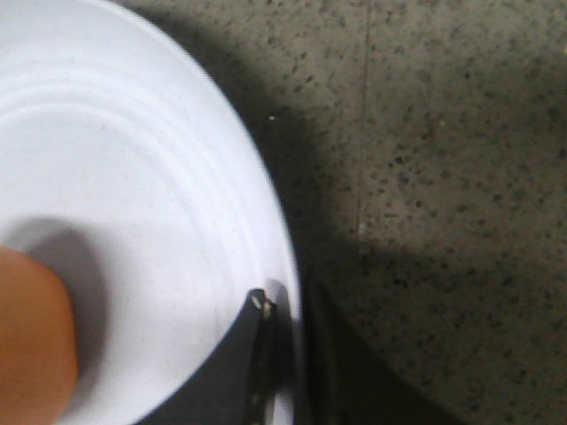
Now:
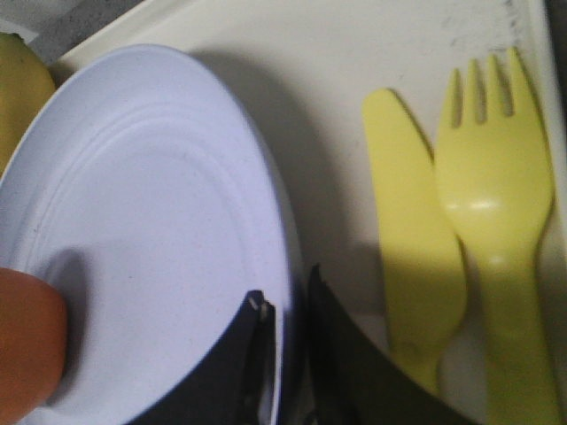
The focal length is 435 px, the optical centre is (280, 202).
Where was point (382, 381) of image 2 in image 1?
on the gripper
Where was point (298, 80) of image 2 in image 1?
out of view
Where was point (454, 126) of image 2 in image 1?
out of view
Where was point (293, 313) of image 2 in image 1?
moved
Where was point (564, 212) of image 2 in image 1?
out of view
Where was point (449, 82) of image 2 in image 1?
out of view
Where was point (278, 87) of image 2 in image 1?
out of view
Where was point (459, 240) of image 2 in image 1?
out of view
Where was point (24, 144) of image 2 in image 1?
out of view
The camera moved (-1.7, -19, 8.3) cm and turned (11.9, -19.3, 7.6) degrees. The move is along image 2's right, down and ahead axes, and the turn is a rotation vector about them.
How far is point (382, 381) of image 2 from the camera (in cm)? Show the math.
Same point in image 1: it moves with the camera, so can't triangulate
Depth by eye ~ 7.2 cm
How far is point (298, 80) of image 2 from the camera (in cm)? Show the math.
Same point in image 1: out of view, so can't triangulate
Depth by eye ~ 16.2 cm
